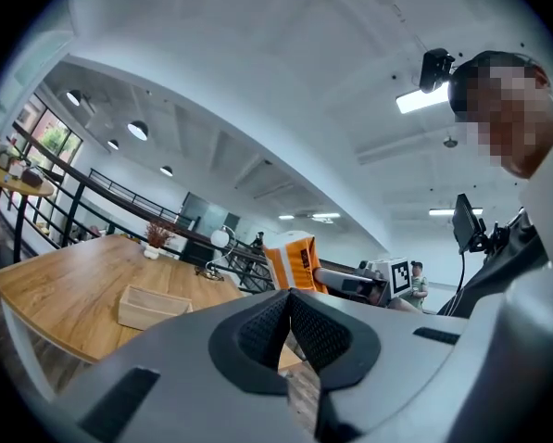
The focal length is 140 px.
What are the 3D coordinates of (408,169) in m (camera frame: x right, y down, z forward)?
(3.123, -1.256, 2.429)

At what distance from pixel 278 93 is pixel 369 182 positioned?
119.07 inches

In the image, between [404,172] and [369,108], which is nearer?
[369,108]

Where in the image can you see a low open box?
[152,306]

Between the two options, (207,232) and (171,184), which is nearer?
(171,184)

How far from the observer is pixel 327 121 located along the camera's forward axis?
2.401 m

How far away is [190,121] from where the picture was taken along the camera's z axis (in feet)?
11.857

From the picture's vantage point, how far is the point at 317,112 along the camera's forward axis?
7.387 ft

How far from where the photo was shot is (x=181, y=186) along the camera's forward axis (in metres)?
6.385

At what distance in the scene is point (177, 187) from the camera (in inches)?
248.26

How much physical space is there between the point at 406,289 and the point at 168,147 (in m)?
8.147

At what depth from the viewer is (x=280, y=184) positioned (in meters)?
5.750

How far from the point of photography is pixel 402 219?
393.2 cm

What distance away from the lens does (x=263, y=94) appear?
1715 mm

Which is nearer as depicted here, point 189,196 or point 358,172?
point 358,172

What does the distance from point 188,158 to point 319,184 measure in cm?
682.8

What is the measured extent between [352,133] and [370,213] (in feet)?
6.556

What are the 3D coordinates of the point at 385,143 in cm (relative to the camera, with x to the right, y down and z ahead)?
(233.8, -169.9, 227.9)
